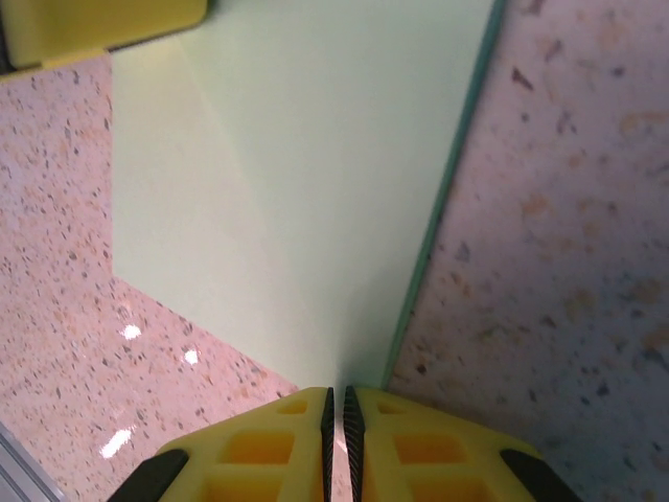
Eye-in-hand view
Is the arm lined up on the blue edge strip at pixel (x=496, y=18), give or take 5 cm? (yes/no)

no

